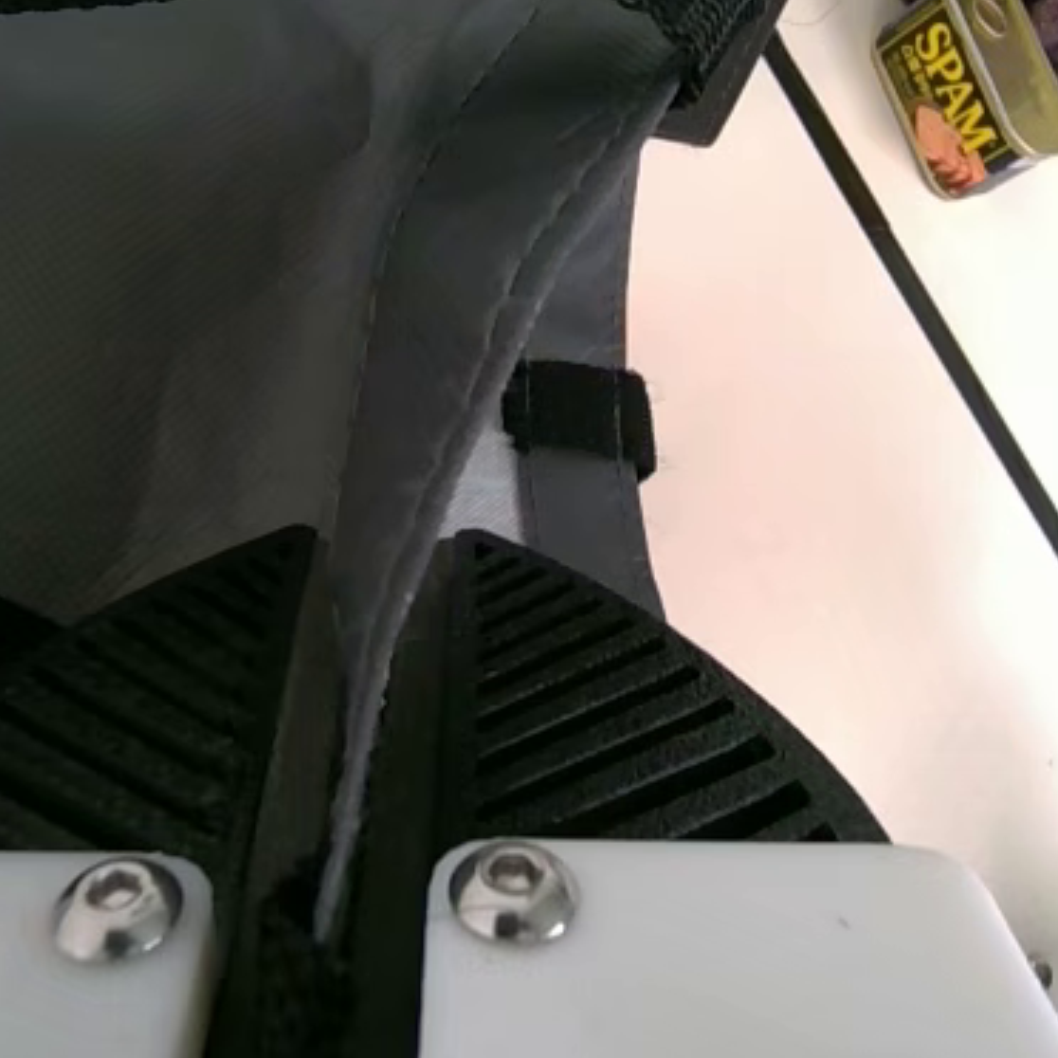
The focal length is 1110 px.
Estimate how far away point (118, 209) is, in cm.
21.5
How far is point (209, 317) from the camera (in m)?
0.219
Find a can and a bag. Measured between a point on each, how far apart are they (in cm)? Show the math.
Can: pixel (962, 66), depth ≈ 46.4 cm
Bag: pixel (92, 200), depth ≈ 21.3 cm
Gap across the image ≈ 30.5 cm
Depth gap = 46.4 - 21.3 = 25.1 cm
Distance = sqrt(gap across the image^2 + depth gap^2) = sqrt(30.5^2 + 25.1^2) = 39.5 cm
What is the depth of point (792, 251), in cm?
43.5
